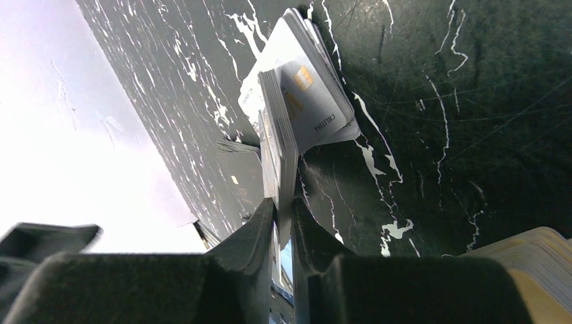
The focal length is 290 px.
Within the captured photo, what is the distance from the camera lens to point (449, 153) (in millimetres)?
102

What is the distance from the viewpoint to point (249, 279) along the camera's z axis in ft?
0.197

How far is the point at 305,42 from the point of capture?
0.406 feet

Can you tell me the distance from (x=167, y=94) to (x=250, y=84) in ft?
0.858

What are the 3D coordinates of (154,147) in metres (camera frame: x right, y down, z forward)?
(-0.360, -0.048, 0.797)

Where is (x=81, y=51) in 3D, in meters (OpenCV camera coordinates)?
(-0.492, -0.272, 0.694)

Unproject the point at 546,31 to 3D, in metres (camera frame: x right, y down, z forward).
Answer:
(0.061, -0.031, 0.067)

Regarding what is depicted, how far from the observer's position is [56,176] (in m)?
0.688

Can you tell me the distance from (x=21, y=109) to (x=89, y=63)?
0.579ft

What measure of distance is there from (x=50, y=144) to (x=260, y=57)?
74.9 centimetres

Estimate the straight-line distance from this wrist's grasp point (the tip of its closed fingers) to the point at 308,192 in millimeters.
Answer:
56

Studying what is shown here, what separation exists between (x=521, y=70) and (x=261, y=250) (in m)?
0.084

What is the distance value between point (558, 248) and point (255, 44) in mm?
159

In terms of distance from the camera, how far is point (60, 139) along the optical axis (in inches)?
26.99

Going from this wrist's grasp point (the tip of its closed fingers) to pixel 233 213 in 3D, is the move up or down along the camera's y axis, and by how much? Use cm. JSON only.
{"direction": "down", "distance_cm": 5.0}

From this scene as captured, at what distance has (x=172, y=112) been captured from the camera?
1.379ft

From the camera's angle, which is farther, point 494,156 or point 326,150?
point 326,150

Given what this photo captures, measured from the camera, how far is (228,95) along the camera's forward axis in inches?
9.18

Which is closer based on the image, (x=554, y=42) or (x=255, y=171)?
(x=554, y=42)

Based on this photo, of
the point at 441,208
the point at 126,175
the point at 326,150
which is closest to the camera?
the point at 441,208

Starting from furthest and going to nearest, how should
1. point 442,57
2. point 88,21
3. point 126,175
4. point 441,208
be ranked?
point 126,175 → point 88,21 → point 441,208 → point 442,57

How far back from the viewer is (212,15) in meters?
0.191

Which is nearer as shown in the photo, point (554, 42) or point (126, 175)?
point (554, 42)

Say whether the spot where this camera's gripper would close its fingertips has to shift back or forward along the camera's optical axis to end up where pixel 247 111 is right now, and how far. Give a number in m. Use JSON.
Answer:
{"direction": "forward", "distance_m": 0.044}

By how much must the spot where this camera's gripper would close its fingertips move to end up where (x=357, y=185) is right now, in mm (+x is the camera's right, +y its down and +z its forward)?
(39, -8, 5)

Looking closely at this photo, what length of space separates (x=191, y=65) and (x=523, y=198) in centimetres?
26.1

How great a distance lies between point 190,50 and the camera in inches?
9.96
